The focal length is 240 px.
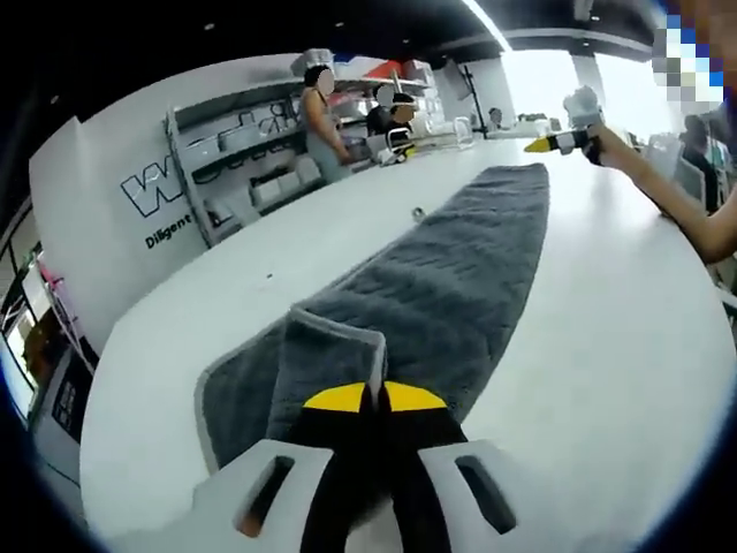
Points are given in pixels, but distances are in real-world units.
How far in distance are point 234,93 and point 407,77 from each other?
3.967m

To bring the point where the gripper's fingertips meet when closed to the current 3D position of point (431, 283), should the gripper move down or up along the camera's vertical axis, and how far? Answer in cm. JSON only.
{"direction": "up", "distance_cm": 4.5}

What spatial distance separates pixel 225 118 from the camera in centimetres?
184.7

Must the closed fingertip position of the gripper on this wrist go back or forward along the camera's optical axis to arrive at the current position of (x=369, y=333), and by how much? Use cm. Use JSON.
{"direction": "forward", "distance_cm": 3.6}

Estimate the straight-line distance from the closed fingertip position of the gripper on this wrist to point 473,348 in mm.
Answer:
64

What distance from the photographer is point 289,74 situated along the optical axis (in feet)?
7.209

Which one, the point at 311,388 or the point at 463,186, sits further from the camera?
the point at 463,186

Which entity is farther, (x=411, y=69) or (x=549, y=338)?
(x=411, y=69)

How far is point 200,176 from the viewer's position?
1839 millimetres

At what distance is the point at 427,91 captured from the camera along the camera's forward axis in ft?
12.635

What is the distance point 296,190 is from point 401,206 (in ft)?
6.936

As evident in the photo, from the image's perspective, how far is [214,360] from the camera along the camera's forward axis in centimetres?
20.1

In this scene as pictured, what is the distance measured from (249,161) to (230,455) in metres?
2.805

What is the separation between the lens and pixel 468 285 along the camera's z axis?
0.186 metres

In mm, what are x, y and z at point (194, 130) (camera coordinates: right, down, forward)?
(-1806, -1480, 1635)

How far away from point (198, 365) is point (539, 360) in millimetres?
301

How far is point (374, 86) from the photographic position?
292.9 centimetres

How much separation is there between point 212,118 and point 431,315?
287.2 cm

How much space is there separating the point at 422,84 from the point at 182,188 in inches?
161.30

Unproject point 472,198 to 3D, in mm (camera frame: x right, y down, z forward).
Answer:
(164, -129, 365)

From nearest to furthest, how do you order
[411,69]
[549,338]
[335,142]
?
1. [549,338]
2. [335,142]
3. [411,69]

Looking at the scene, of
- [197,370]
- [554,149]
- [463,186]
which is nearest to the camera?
[197,370]

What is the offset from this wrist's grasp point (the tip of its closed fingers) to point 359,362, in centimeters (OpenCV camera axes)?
(-0.5, 0.0, 1.5)

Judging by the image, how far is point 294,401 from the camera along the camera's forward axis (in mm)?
126

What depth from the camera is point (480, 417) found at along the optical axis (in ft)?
0.338

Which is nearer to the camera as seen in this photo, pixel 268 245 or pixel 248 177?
pixel 268 245

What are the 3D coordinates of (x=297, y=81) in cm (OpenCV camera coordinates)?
(-77.1, -201.3, 182.6)
